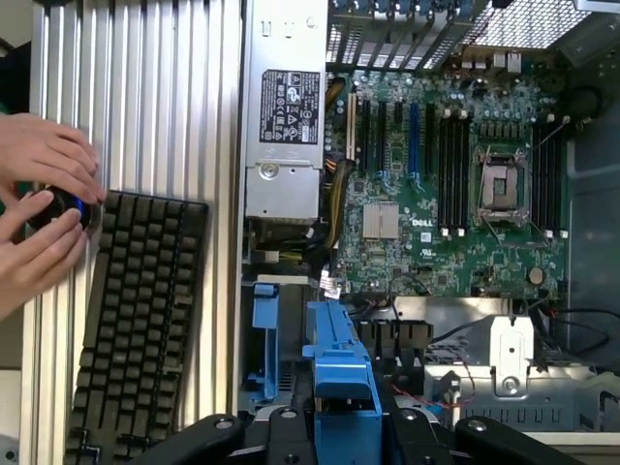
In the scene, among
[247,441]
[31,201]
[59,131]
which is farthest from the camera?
[59,131]

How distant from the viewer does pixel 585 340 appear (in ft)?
1.508

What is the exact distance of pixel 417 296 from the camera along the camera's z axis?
0.485 m

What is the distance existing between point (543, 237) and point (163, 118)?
516mm

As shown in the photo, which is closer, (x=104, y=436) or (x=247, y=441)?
(x=247, y=441)

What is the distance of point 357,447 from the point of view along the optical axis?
102 millimetres

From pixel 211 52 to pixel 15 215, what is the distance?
30.3cm

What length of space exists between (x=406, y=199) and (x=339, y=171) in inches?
4.87

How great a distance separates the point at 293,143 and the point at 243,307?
15.2 centimetres

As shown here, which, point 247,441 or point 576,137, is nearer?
point 247,441

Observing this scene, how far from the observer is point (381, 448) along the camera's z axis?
0.335 ft

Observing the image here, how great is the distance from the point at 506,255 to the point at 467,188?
100 millimetres

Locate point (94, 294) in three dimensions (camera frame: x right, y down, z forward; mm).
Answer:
(-258, 70, 454)

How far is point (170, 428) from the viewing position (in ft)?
1.496

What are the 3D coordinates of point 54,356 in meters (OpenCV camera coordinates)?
(-0.325, 0.152, 0.482)

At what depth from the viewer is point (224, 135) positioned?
1.619 feet

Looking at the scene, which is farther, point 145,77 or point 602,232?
point 145,77

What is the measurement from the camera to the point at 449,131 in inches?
19.14

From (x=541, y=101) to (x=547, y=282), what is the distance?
0.237m

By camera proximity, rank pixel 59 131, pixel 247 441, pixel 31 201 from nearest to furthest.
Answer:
pixel 247 441, pixel 31 201, pixel 59 131

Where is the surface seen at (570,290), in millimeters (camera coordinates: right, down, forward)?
(337, 69, 487)

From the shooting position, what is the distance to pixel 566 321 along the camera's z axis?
0.486 meters

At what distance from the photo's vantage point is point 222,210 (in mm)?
490
